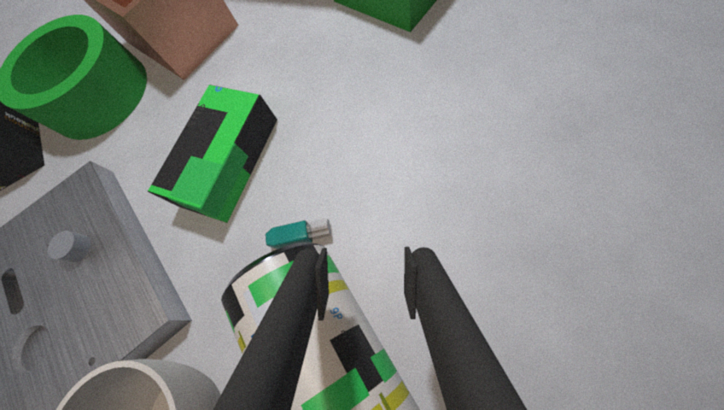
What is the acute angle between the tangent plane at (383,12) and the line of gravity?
0°

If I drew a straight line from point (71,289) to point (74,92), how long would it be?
16.1cm

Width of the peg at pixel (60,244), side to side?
2.1cm

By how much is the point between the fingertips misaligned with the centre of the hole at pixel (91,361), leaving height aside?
19.3cm

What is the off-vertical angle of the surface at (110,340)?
90°

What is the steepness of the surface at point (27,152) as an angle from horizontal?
90°

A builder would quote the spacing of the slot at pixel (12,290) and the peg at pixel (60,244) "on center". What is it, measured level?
5.5cm

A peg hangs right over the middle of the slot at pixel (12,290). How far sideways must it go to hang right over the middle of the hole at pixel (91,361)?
9.5cm

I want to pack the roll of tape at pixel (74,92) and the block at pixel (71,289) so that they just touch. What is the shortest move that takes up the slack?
4.8cm

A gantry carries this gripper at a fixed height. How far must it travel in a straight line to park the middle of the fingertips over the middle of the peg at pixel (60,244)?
22.8cm

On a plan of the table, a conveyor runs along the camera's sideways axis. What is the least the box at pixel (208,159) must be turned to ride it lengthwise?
71°

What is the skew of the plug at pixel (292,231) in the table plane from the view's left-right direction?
10°

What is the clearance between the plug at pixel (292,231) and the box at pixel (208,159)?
3.9cm

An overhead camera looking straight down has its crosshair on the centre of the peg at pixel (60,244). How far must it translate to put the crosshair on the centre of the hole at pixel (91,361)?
8.4cm

